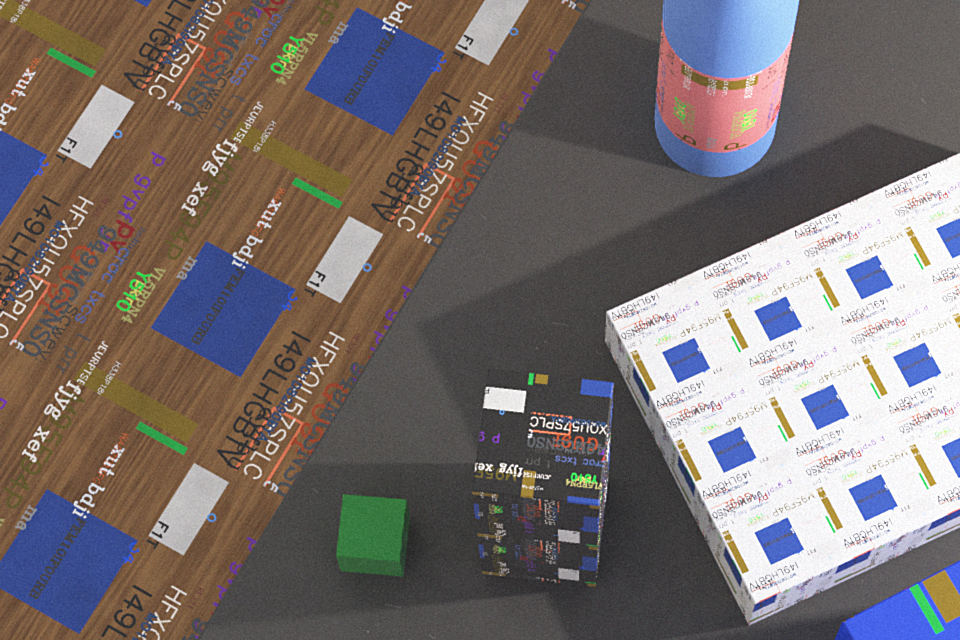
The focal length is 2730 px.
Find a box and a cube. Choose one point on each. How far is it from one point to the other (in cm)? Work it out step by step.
Box: pixel (542, 476), depth ≈ 144.8 cm
Cube: pixel (373, 535), depth ≈ 159.3 cm
Gap in the image plane ≈ 10.5 cm
Depth gap = 159.3 − 144.8 = 14.5 cm
Straight-line distance = √(gap in the image plane² + depth gap²) = √(10.5² + 14.5²) = 17.9 cm
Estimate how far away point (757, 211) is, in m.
1.692
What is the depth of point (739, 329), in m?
1.607
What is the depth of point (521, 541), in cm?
153.5
